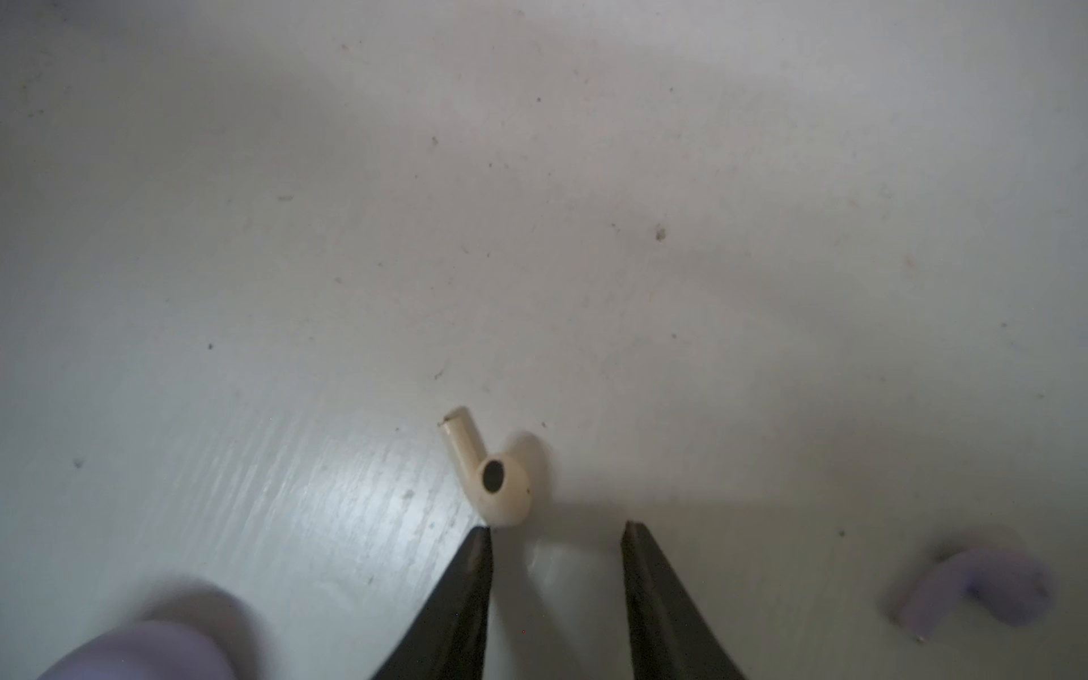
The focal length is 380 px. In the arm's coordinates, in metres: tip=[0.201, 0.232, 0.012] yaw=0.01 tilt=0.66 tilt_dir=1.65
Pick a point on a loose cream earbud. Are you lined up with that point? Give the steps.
Loose cream earbud: at (494, 476)
Spot straight below the gripper: (555, 539)
Error right in the image ≈ -0.015 m
Error up in the image ≈ 0.015 m
Image right, in the arm's axes = (cos(yaw), sin(yaw)) = (cos(0.01), sin(0.01)) = (1.000, 0.010)
Image up, in the arm's axes = (-sin(yaw), cos(yaw)) = (-0.010, 1.000)
Move = error right * image right + error up * image up = -0.015 * (1.000, 0.010) + 0.015 * (-0.010, 1.000) = (-0.015, 0.015) m
New position = tip + move = (0.201, 0.232) + (-0.015, 0.015) = (0.186, 0.247) m
Length of the move = sqrt((-0.015)^2 + 0.015^2) = 0.021 m
Lined up (within 0.02 m)? 0.021 >= 0.02, so no
